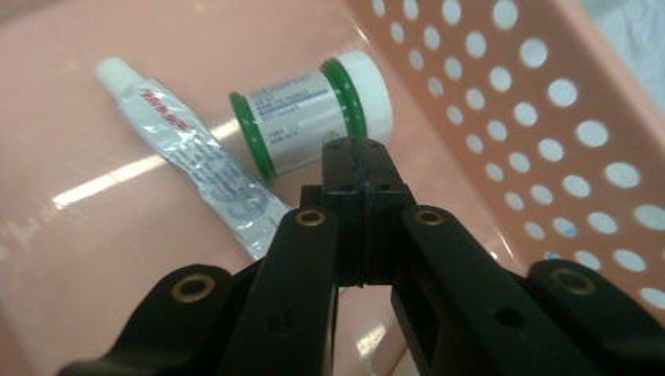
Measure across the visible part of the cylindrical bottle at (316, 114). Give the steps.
True span ≈ 5.3 cm
Edges: (247, 139), (386, 90)
Span in pixels = sqrt((386 - 247)^2 + (139 - 90)^2) = 147 px
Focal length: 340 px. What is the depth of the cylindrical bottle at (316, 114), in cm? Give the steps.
Distance = focal length * true span / span in pixels = 340 * 5.3 / 147 = 12.3 cm
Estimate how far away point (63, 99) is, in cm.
14.8
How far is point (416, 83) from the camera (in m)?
0.158
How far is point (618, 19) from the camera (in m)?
0.197
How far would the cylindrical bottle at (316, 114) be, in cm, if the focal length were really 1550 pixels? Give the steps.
Distance = focal length * true span / span in pixels = 1550 * 5.3 / 147 = 55.9 cm
